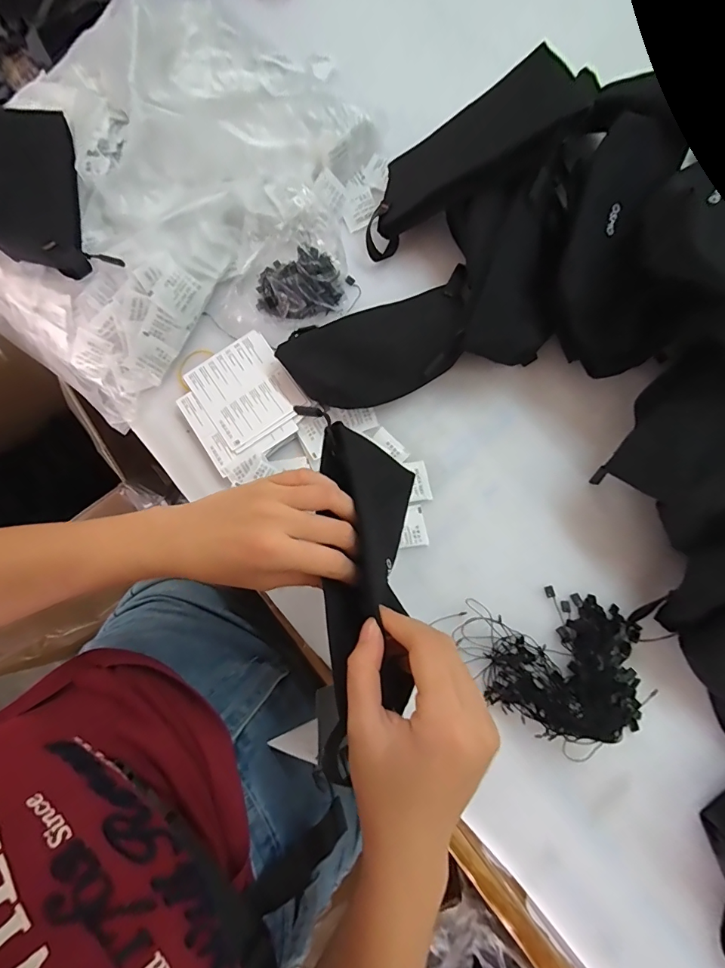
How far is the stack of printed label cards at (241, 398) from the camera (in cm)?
44.5
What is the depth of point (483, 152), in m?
0.407
